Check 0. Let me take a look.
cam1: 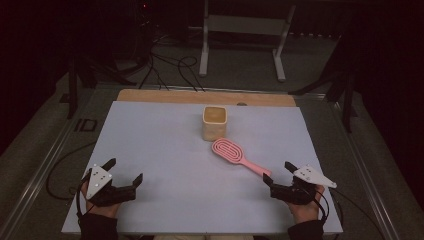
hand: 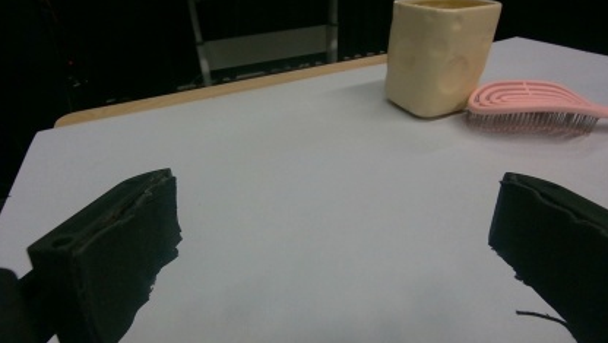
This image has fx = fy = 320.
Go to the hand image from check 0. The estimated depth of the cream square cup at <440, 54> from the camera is 302 mm.
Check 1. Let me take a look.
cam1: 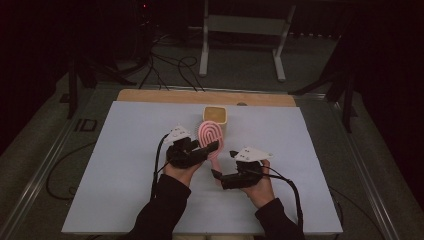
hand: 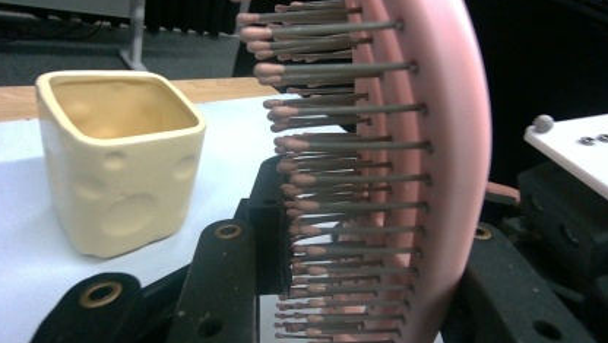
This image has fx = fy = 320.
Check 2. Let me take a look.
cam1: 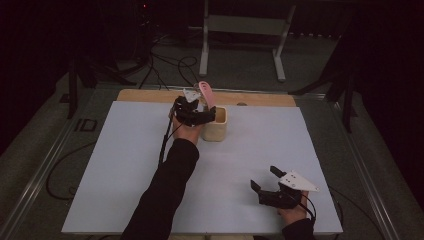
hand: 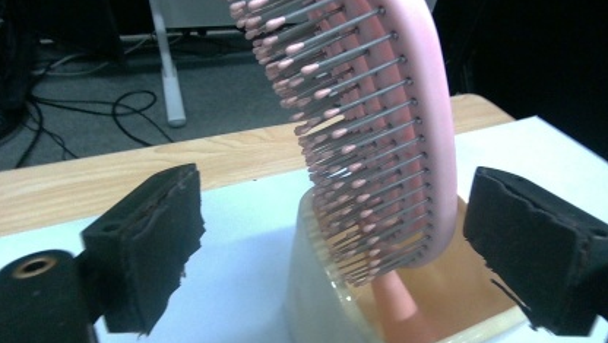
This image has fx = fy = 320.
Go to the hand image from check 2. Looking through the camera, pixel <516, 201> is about 74 mm away.
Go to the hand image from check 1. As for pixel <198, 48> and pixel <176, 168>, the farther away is pixel <198, 48>.
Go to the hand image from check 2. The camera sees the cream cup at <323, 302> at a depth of 127 mm.
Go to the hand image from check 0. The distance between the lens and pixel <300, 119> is 361 mm.
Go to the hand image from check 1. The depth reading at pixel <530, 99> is 860 mm.
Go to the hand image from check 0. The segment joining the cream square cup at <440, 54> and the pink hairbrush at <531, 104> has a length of 96 mm.
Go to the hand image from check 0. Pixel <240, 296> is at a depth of 180 mm.
